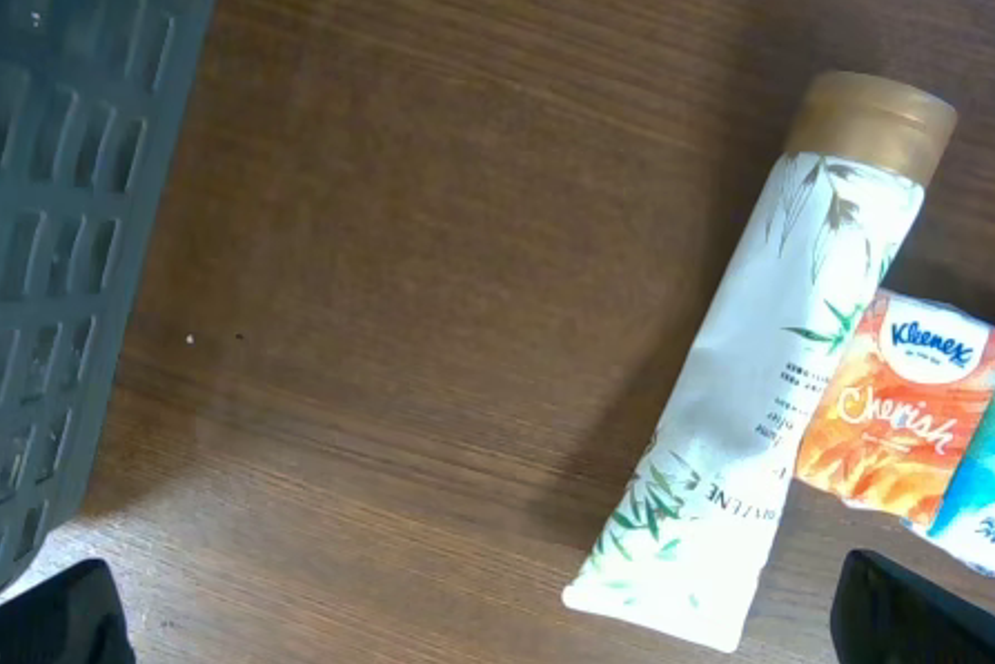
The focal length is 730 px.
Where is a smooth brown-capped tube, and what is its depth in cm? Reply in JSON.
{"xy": [873, 119], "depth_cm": 23.1}
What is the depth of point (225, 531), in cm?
31.1
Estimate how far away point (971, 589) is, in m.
0.28
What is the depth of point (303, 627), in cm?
31.1
